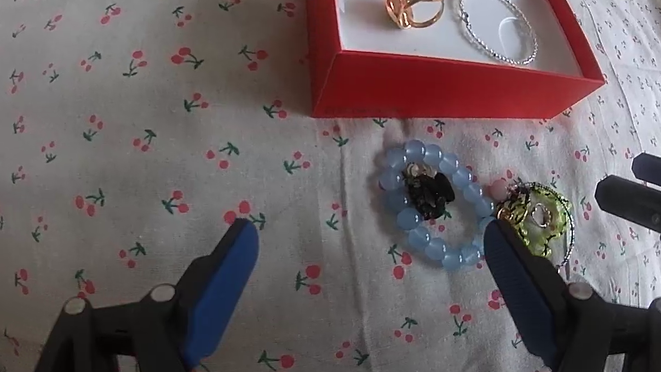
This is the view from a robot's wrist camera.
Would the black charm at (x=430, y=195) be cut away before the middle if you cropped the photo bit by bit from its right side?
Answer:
yes
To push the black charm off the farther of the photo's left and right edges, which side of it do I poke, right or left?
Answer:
right
